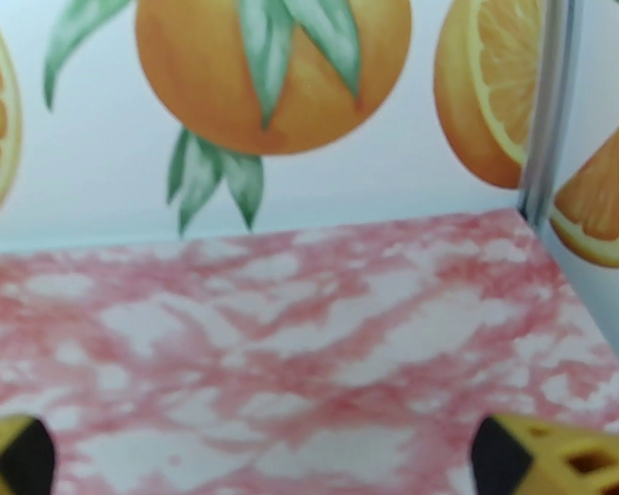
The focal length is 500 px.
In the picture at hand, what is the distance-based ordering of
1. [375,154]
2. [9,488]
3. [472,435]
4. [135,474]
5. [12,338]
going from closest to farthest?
[9,488]
[135,474]
[472,435]
[12,338]
[375,154]

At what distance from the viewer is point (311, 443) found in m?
0.33

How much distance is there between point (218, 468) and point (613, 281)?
1.353 ft

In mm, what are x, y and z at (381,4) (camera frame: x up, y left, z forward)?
(229, -73, 422)

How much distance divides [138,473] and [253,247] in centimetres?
27.1

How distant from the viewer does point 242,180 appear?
522mm

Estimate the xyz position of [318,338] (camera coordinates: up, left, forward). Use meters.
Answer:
(-0.077, -0.008, 0.414)

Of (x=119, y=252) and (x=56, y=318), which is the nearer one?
(x=56, y=318)

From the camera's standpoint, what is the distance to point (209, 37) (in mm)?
425

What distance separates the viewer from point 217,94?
461 mm

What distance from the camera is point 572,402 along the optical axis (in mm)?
342

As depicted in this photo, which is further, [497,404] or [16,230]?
[16,230]

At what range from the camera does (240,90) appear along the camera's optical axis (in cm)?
46.1

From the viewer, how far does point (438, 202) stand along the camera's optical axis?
0.56m

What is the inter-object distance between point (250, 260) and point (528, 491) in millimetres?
439

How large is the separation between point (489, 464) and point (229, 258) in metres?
0.43

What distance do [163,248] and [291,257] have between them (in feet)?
0.46

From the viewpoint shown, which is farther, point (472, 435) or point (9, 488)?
point (472, 435)

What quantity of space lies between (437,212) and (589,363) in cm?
27.0

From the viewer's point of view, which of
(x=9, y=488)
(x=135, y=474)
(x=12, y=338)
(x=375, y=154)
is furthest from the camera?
(x=375, y=154)

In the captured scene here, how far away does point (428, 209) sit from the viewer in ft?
1.86

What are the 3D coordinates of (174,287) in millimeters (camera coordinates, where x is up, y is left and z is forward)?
(-40, 131, 469)

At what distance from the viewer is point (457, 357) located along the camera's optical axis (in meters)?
0.39
